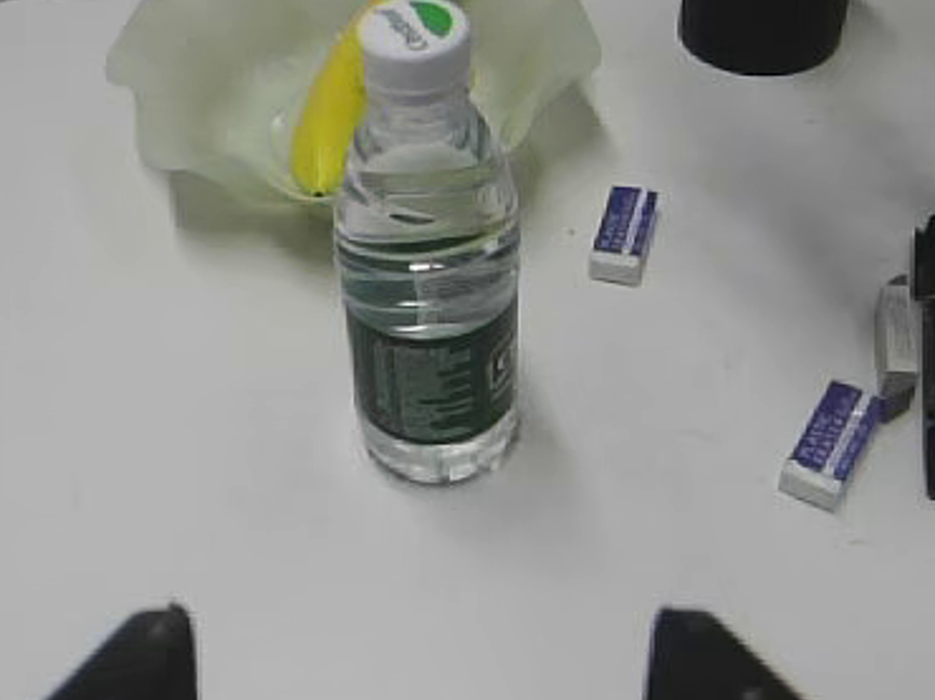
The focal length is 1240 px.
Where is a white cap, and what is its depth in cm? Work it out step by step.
Location: (415, 36)
Edges: (362, 46), (468, 46)
Span in the image = 468 - 362 = 106 px
Actual span ≈ 2.8 cm
Depth = focal length * actual span / span in the image = 1240 * 2.8 / 106 = 32.8 cm
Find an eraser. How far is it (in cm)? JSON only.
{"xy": [847, 415], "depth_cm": 43.9}
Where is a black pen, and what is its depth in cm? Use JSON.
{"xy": [931, 251], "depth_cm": 49.2}
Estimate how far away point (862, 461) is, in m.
0.439
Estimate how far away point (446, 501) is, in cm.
43.9
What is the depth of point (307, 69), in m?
0.621
